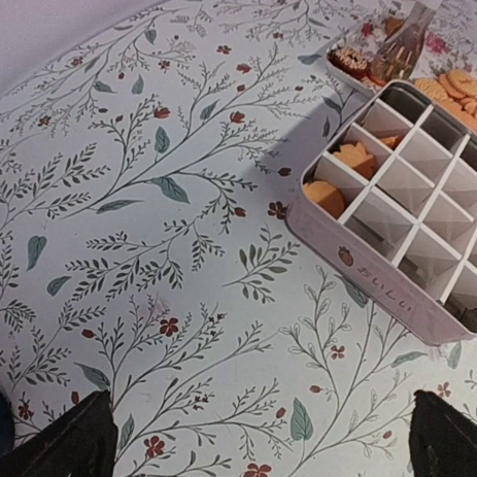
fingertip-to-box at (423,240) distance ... 0.203 meters.
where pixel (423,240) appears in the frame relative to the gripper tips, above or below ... Above.
